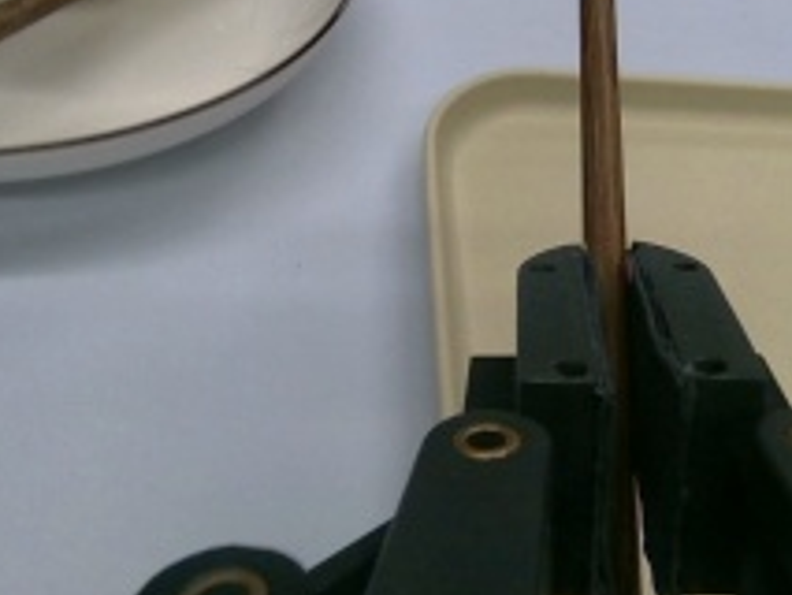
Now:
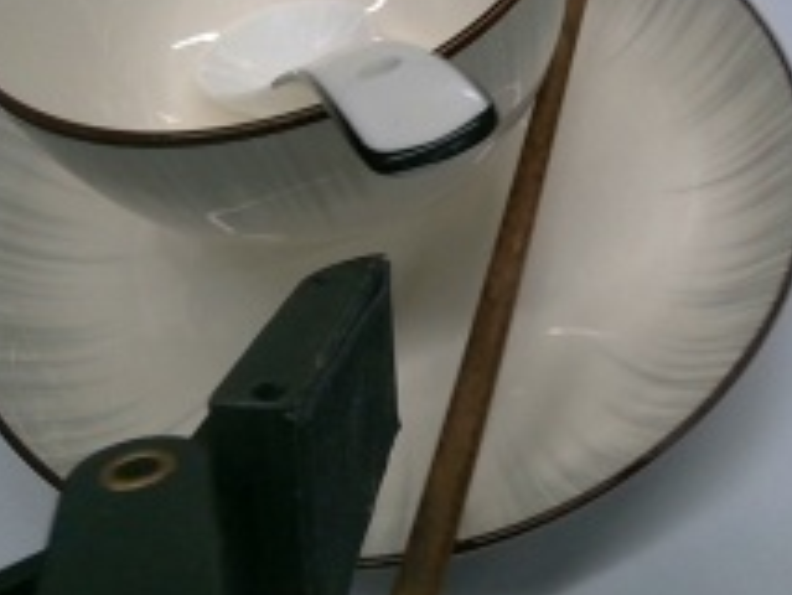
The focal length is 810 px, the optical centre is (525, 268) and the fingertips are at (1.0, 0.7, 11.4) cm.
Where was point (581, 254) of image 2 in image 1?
[134, 79]
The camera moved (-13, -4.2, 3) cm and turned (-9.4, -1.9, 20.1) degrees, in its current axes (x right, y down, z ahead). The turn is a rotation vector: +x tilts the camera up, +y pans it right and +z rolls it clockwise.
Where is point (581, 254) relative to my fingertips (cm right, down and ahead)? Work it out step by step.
Same point in image 1: (134, 79)
Lens distortion: small
Without the rotation = (134, 79) rotated by (9.4, 1.9, -20.1) degrees = (87, 88)
Parallax in x = 87 - 581 = -494 px
Pixels from centre = 87 - 525 = -438 px
Depth = (focal length * move right - pixels from centre * move ahead) / parallax = (810 * (-13) - (-438) * 3) / (-494) = (-10530 - (-1314)) / (-494) = -9216 / (-494) = 18.7 cm
Right of the camera = (x - centre x) * depth / focal length = (581 - 525) * 18.7 / 810 = 1.3 cm
Down from the camera = (y - centre y) * depth / focal length = (254 - 268) * 18.7 / 810 = -0.3 cm
From the fingertips = (right, down, depth) - fingertips = (1.3, -0.3, 18.7) - (1.0, 0.7, 11.4) = (0.3, -1.0, 7.3) cm
Between the fingers? no
